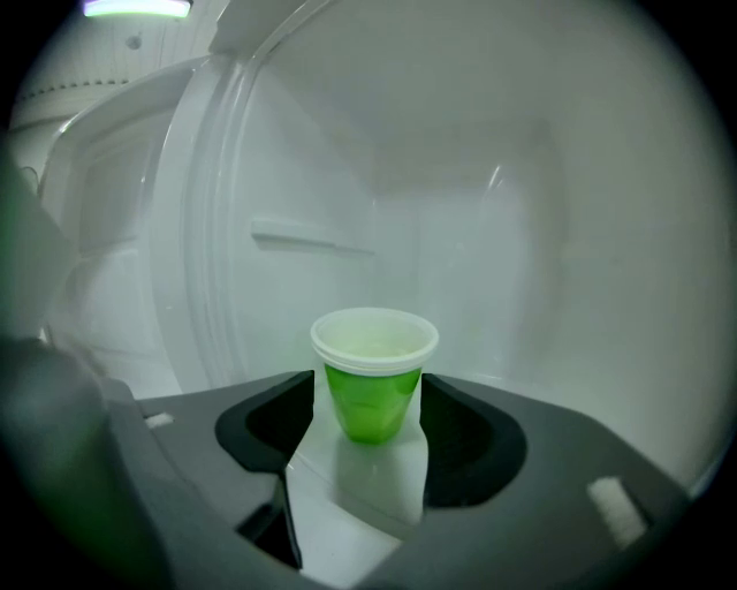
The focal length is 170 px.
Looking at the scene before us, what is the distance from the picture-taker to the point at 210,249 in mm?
83

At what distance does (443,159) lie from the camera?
14.7 cm

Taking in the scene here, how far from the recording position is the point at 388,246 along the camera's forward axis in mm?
194

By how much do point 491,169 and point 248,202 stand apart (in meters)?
0.20

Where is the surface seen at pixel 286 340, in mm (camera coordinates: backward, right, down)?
(-126, -61, 41)

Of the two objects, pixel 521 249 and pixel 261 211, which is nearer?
pixel 261 211

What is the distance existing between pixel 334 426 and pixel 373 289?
5.73 inches

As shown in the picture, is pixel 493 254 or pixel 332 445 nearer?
pixel 332 445

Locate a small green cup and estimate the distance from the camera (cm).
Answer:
[372,386], 7.2 cm

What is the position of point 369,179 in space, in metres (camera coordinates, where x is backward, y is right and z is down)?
(-0.184, 0.005, -0.128)

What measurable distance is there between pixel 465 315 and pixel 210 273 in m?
0.21

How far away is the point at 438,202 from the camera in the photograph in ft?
0.52

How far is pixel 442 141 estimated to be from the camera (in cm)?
14.2

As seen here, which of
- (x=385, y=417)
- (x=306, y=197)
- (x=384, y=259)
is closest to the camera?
(x=385, y=417)

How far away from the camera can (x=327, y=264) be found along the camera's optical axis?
0.503 feet

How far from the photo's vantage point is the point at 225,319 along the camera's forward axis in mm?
91

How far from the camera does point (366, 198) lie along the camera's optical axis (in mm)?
187

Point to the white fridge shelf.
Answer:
(350, 524)

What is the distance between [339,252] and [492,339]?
0.562 ft
